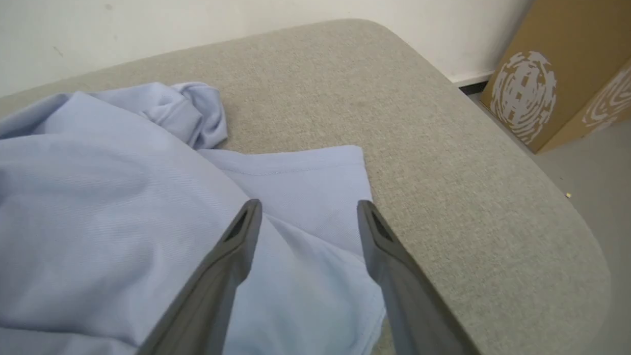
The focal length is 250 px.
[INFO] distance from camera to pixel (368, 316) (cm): 14
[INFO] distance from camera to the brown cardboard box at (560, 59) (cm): 55
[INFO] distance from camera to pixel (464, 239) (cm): 19
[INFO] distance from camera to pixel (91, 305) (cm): 14
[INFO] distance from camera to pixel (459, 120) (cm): 26
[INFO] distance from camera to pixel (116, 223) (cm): 15
